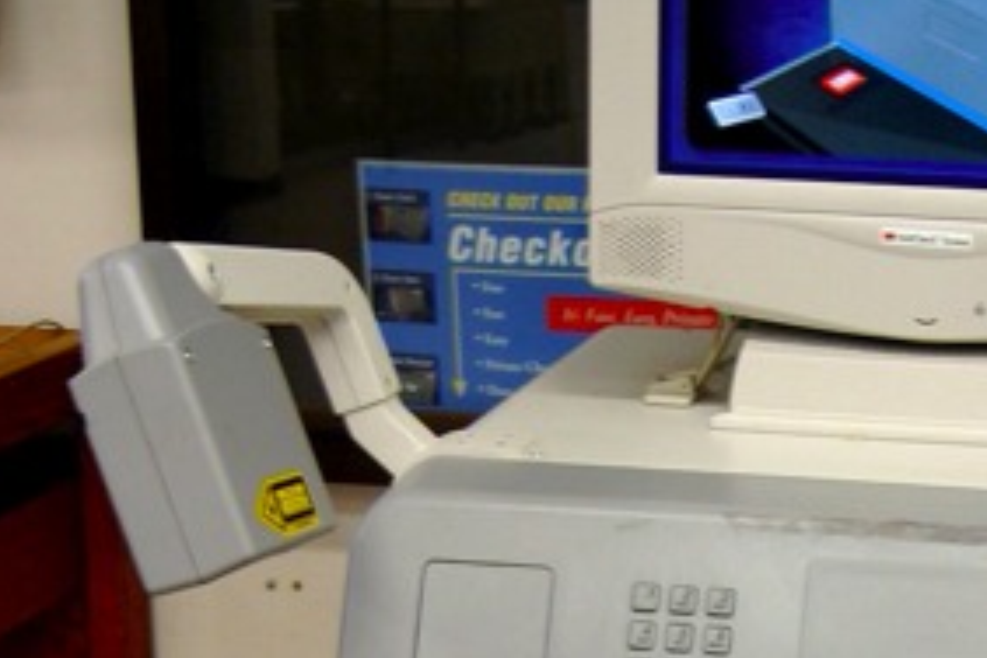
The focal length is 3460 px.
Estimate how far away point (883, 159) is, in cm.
178.8
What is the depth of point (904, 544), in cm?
163.5
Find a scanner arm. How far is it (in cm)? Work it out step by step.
Location: (225, 400)
Edge pixels: (211, 579), (236, 246)
Apparent span = sqrt((236 - 211)^2 + (579 - 246)^2) = 334 px
Actual span ≈ 15.9 cm
Depth = focal length * actual span / apparent span = 3460 * 15.9 / 334 = 164.7 cm
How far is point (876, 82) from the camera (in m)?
1.78
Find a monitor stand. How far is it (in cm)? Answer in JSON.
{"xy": [943, 393], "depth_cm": 179.7}
